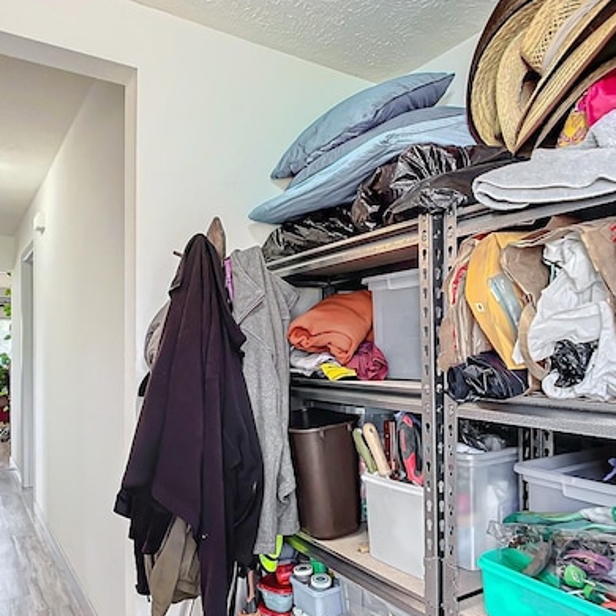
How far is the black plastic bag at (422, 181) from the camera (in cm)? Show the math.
Edge pixels: (350, 205), (515, 159)
Actual size ≈ 40.6 cm
Apparent size = √((515 − 350)² + (205 − 159)²) = 171 px
Focal length ≈ 540 px
Depth = focal length × actual size ÷ apparent size = 540 × 40.6 ÷ 171 = 128.2 cm
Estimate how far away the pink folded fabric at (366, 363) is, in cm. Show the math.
Edge pixels: (357, 349), (386, 378)
Actual size ≈ 11.3 cm
Apparent size = √((386 − 357)² + (378 − 349)²) = 41 px
Depth = focal length × actual size ÷ apparent size = 540 × 11.3 ÷ 41 = 148.8 cm
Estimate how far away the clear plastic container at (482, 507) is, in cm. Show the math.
Edge pixels: (472, 447), (472, 571)
Actual size ≈ 27.9 cm
Apparent size = 571 − 447 = 124 px
Depth = focal length × actual size ÷ apparent size = 540 × 27.9 ÷ 124 = 121.5 cm
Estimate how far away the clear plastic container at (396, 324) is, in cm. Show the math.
Edge pixels: (391, 273), (397, 379)
Actual size ≈ 28.3 cm
Apparent size = √((397 − 391)² + (379 − 273)²) = 106 px
Depth = focal length × actual size ÷ apparent size = 540 × 28.3 ÷ 106 = 144.2 cm
